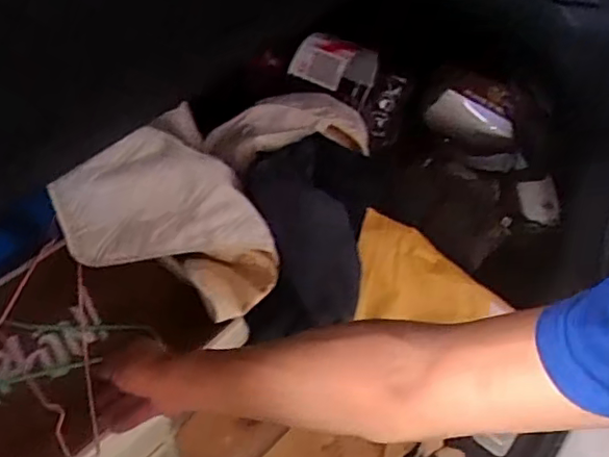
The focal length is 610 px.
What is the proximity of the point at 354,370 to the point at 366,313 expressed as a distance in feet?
1.259

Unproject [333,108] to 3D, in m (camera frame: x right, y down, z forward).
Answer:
(0.047, -0.194, 0.991)

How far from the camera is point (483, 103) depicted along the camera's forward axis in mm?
1061

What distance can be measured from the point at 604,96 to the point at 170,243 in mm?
740

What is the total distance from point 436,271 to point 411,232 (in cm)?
6.8

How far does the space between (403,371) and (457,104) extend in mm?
712

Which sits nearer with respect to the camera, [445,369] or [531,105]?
[445,369]

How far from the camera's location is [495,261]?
116.7 centimetres

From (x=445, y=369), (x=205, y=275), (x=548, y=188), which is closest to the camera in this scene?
(x=445, y=369)

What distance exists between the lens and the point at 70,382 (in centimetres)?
70.1

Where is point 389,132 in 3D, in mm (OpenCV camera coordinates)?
(146, -163, 1046)

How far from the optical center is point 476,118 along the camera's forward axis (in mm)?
1060

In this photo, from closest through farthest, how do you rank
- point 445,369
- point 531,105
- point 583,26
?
1. point 445,369
2. point 583,26
3. point 531,105

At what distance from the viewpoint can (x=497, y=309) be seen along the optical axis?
2.902 ft

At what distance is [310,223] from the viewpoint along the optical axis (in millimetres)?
784

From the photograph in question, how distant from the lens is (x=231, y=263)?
2.620 feet

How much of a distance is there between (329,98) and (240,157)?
20.8 centimetres

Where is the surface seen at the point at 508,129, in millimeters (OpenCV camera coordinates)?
(357, -173, 1073)

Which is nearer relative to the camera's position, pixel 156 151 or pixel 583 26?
pixel 156 151

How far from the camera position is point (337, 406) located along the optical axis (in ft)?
1.562

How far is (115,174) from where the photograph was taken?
78.6cm

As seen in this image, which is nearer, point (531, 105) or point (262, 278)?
point (262, 278)

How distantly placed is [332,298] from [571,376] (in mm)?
492
